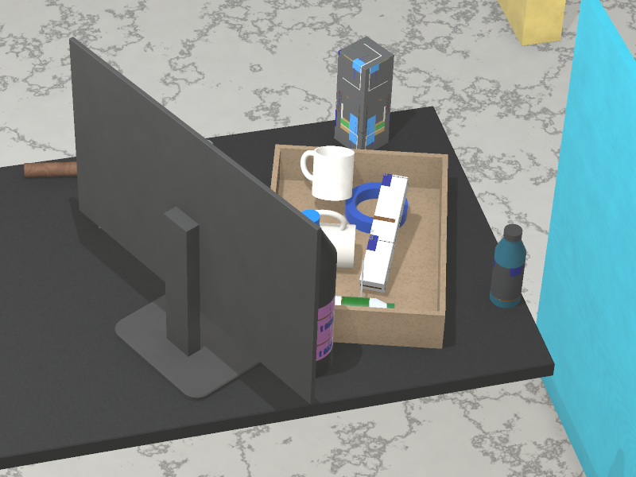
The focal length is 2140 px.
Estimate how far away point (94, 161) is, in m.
3.427
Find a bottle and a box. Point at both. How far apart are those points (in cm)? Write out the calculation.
Bottle: at (508, 268), depth ≈ 347.8 cm
Box: at (384, 232), depth ≈ 355.3 cm
Gap in the image plane ≈ 20.8 cm
Depth gap = 355.3 − 347.8 = 7.5 cm
Total distance = √(gap in the image plane² + depth gap²) = √(20.8² + 7.5²) = 22.1 cm
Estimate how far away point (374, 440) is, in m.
4.299
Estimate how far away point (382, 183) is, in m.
3.588
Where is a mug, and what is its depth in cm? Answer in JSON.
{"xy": [330, 172], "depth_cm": 363.6}
